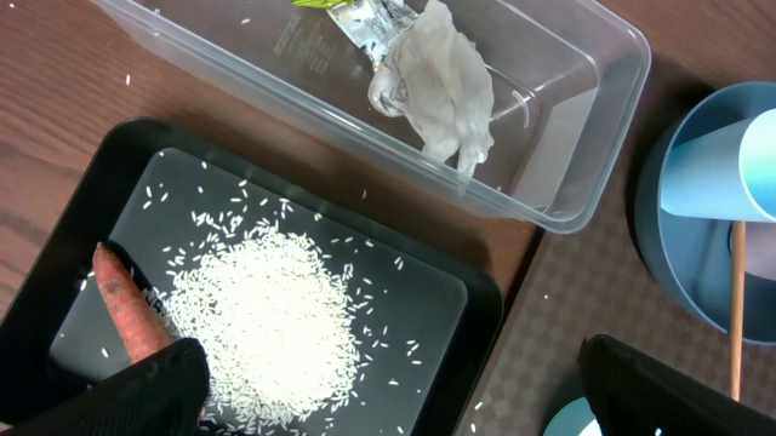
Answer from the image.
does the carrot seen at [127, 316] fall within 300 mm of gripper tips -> Yes
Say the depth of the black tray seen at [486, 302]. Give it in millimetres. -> 289 mm
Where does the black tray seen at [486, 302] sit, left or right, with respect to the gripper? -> Right
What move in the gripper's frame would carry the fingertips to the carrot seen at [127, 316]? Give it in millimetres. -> Left 162 mm, down 88 mm, forward 119 mm
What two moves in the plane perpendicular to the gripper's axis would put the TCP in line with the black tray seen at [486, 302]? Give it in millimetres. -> Right 71 mm, down 110 mm
